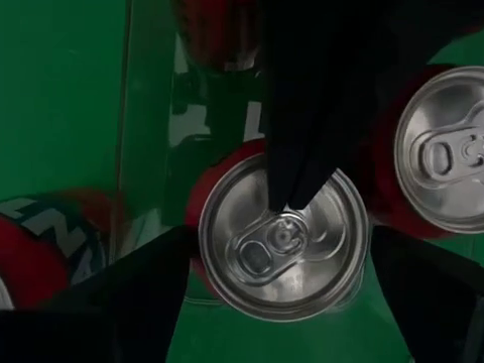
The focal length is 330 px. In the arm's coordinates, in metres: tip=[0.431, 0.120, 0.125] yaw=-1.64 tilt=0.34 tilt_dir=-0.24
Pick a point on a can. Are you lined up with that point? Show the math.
Can: at (282, 258)
Spot straight below the gripper: (278, 241)
Offset right in the image ≈ 0.000 m
Offset up in the image ≈ -0.003 m
Image right, in the arm's axes = (cos(yaw), sin(yaw)) = (cos(-1.64), sin(-1.64)) = (-0.069, -0.998)
Image up, in the arm's axes = (-sin(yaw), cos(yaw)) = (0.998, -0.069)
Move = offset right × image right + offset up × image up = 0.000 × (-0.069, -0.998) + (-0.003) × (0.998, -0.069) = (-0.003, 0.000) m
Goal = tip + move = (0.431, 0.120) + (-0.003, 0.000) = (0.428, 0.120) m
Length of the move = √((-0.003)² + 0.000²) = 0.003 m
Lined up (within 0.02 m)? 0.003 < 0.02, so yes
